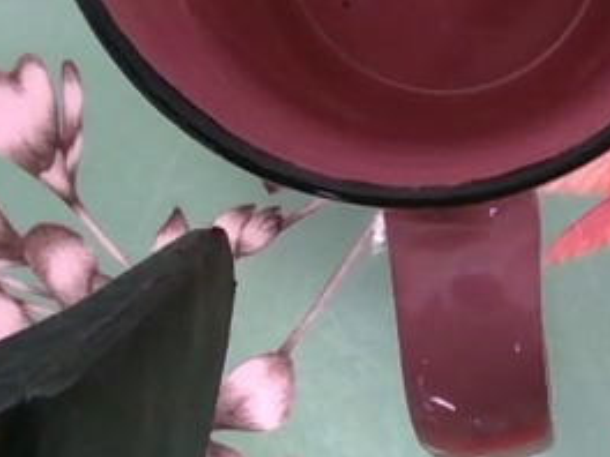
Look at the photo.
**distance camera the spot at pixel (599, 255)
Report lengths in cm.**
23.0

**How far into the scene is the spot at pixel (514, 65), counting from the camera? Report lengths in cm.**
21.1

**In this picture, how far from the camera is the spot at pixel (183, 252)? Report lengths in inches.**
5.5

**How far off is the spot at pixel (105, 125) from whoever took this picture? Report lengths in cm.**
24.5

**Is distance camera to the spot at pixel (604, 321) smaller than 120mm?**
no

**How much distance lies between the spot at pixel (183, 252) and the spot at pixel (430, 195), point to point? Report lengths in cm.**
4.0

